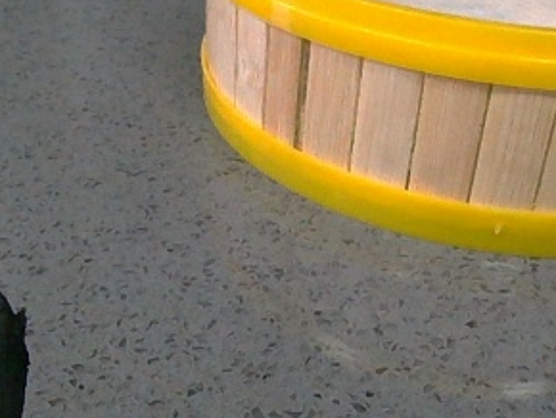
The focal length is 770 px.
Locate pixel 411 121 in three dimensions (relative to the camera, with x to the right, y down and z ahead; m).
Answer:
(0.037, -0.024, 0.213)

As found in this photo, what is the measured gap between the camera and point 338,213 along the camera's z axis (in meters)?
0.240

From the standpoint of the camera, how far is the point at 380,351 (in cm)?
19.1

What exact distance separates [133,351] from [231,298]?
0.031m

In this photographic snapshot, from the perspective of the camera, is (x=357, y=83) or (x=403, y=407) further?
(x=357, y=83)

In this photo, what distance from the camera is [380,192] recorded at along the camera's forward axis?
227 mm

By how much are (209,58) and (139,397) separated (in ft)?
0.455

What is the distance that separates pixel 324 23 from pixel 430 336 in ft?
0.293

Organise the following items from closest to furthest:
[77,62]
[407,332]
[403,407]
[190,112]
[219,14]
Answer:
[403,407]
[407,332]
[219,14]
[190,112]
[77,62]

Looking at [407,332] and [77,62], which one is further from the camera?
[77,62]

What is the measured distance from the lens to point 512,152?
8.19 inches

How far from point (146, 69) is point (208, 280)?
0.142 meters

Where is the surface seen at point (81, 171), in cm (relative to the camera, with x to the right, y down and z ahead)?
(-6.6, -1.3, 25.5)

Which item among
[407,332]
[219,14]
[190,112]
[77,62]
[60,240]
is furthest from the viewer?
[77,62]

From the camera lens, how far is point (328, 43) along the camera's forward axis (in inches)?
8.42

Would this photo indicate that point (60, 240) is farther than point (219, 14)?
No

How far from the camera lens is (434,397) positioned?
0.179 meters

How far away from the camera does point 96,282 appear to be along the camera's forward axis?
208 millimetres

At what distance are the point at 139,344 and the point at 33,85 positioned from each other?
157 millimetres

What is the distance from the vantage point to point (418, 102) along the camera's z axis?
0.685ft

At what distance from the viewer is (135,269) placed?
0.701 ft

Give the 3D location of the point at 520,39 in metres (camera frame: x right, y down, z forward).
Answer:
(0.062, -0.043, 0.193)

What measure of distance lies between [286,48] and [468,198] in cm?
6.9
